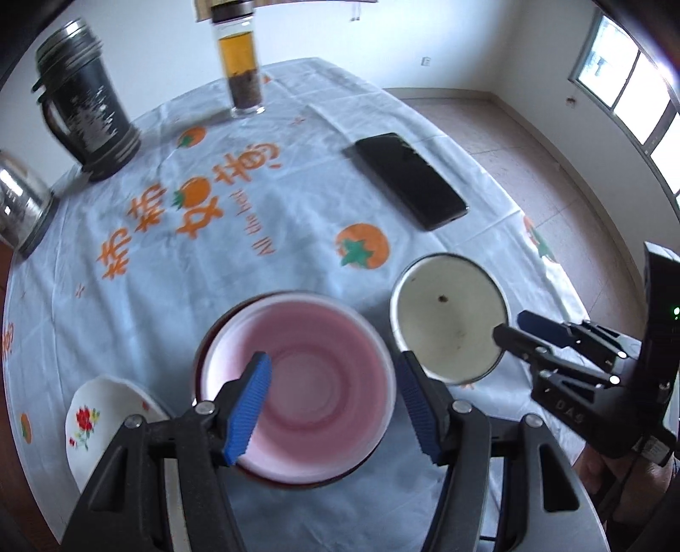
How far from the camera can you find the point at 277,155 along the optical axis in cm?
30.3

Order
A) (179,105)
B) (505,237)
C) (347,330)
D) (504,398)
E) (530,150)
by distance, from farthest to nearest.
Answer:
(530,150) → (179,105) → (505,237) → (504,398) → (347,330)

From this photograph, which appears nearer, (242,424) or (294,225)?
(242,424)

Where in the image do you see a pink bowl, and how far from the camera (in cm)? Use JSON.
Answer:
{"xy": [306, 378], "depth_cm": 18.3}

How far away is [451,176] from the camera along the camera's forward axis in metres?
0.303

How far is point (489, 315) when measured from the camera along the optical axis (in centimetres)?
19.6

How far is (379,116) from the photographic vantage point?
351mm

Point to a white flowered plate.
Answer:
(98,421)

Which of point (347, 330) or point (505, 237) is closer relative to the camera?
point (347, 330)

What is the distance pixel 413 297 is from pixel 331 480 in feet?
0.546

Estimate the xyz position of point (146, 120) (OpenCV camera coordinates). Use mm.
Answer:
(-421, -385, 376)

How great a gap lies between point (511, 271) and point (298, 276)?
0.241m

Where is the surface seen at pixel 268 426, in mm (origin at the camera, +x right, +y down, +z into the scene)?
(-46, 97, 164)

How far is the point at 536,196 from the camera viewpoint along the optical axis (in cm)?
147.2

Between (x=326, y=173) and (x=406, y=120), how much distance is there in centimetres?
20.2

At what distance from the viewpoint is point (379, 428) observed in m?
0.136

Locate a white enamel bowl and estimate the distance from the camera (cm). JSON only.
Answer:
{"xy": [449, 314], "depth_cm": 23.0}

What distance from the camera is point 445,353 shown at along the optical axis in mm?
216

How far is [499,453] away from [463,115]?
2766 millimetres

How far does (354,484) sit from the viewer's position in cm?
17.0
